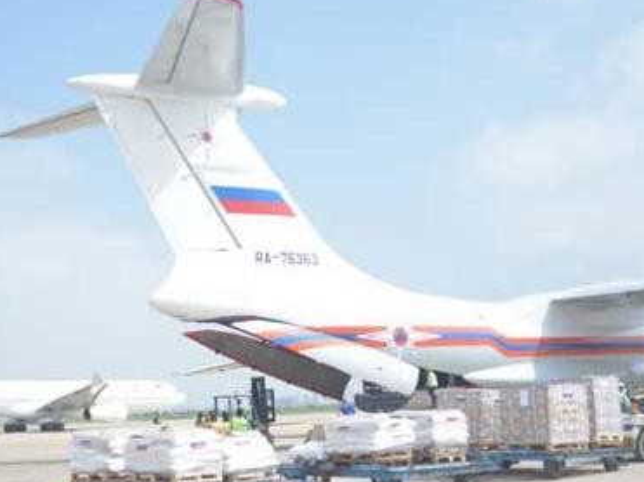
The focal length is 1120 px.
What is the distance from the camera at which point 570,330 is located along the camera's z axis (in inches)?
983

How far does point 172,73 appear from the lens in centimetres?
1642

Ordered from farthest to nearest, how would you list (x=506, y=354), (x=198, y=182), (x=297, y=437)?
(x=297, y=437) > (x=506, y=354) > (x=198, y=182)

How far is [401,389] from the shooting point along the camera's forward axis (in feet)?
67.1

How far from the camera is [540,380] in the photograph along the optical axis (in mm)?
24085

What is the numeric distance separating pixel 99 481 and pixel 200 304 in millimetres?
5352

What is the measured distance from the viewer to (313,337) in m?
18.9

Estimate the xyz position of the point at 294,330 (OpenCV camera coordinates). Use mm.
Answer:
(-465, 1495, 18671)

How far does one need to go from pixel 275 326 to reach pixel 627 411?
5.83 metres

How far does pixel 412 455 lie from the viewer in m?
13.7

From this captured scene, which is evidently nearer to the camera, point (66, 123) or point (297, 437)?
point (66, 123)

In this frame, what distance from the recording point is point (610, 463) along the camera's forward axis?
15.7m

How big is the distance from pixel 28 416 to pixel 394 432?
40.0m

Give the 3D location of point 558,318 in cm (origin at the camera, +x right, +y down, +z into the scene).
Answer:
(522, 171, 2479)

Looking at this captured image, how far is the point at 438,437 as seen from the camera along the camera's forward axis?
13.8 meters

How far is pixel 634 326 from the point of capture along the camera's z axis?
86.3ft

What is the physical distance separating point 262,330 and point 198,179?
277 centimetres

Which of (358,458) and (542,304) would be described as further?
(542,304)

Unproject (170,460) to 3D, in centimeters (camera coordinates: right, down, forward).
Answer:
(-153, 222, 1124)

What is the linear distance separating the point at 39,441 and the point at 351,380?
62.6 feet

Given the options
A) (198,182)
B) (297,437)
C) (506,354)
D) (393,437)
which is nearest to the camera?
(393,437)

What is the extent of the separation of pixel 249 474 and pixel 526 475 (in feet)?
18.0

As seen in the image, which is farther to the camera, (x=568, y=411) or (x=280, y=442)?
(x=280, y=442)
